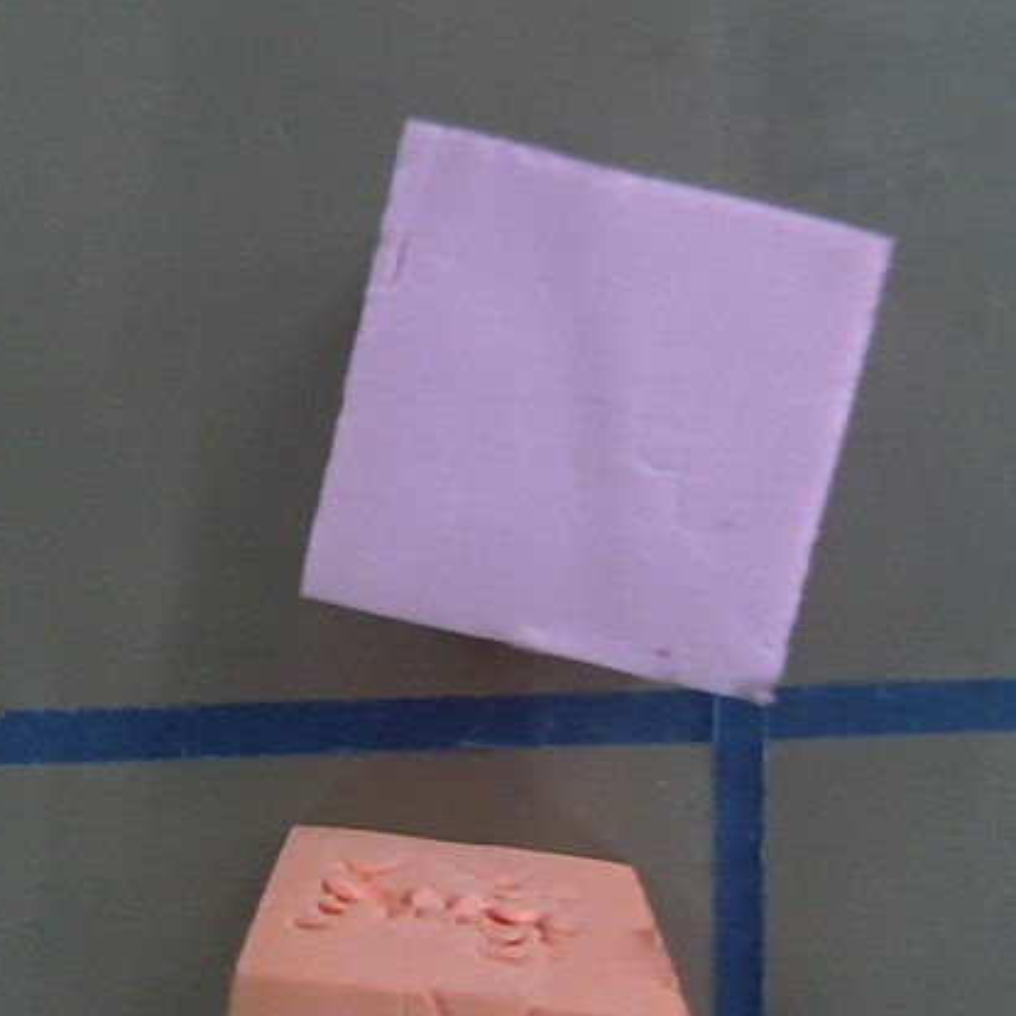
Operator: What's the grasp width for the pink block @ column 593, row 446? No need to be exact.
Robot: 0.06 metres
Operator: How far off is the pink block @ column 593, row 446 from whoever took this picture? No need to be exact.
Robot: 0.14 metres
